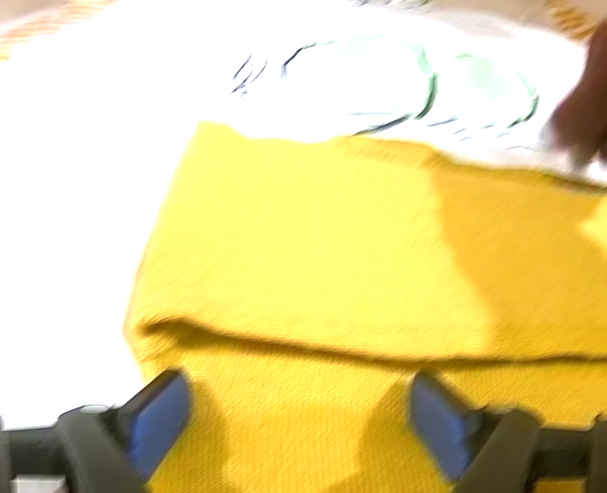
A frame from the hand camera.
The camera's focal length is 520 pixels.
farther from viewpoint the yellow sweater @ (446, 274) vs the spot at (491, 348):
the yellow sweater @ (446, 274)
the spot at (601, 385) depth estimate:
142 mm
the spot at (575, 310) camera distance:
166 mm
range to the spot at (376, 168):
236 mm
